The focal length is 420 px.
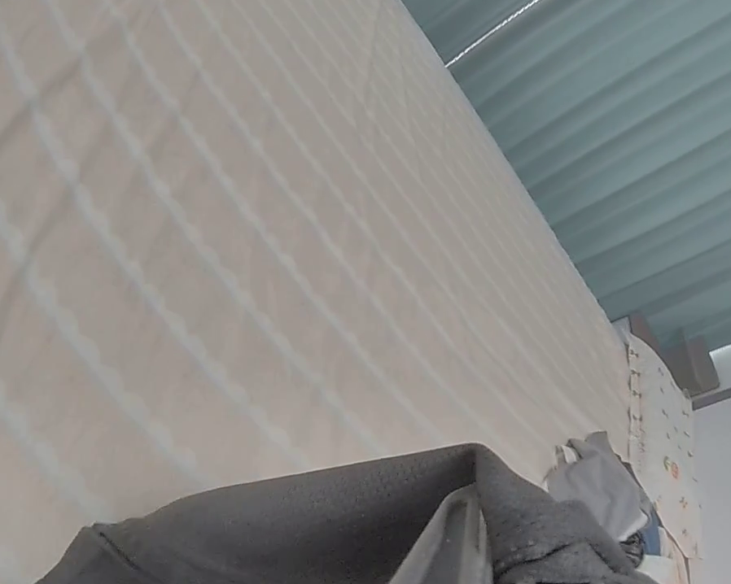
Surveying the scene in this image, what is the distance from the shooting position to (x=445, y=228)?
0.78 m

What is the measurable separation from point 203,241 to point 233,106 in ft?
0.69

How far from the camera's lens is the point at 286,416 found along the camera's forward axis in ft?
1.39

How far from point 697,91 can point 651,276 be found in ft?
2.61

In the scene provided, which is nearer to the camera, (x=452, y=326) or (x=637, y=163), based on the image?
(x=452, y=326)

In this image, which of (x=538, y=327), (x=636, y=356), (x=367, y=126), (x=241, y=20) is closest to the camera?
(x=241, y=20)

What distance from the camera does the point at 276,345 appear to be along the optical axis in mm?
449

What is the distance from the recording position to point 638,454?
943mm

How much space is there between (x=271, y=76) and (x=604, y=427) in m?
1.04

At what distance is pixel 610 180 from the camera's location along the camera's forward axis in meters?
1.41

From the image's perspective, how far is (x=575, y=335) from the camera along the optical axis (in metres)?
1.03

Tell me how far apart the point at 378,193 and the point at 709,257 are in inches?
59.26

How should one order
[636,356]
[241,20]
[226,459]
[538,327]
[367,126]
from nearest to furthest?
[226,459], [241,20], [367,126], [538,327], [636,356]

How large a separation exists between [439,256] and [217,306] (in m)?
0.42

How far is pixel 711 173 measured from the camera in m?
1.18

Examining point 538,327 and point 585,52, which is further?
point 585,52

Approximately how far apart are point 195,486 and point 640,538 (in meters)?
0.80

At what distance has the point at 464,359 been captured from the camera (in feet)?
2.15

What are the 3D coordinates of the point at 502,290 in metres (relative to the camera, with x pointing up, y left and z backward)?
(0.002, -0.280, -0.840)

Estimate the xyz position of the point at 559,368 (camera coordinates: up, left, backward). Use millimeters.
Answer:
(-181, -434, -885)

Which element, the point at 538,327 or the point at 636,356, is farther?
the point at 636,356

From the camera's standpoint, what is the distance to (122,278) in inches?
14.53

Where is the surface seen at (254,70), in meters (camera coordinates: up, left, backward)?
(0.315, 0.175, -0.585)
